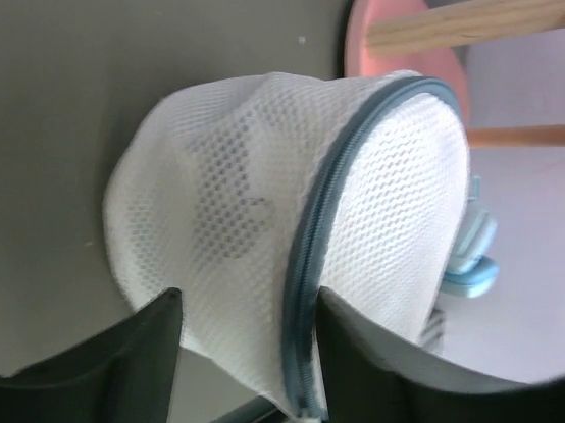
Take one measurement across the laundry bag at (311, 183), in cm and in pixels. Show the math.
Actual size ~ 12.9 cm
Edges: (199, 353), (382, 77)
Size in pixels = sqrt((382 - 199)**2 + (353 - 77)**2) = 331 px
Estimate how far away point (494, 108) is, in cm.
70.2
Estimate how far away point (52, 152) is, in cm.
18.4
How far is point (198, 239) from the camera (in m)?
0.15
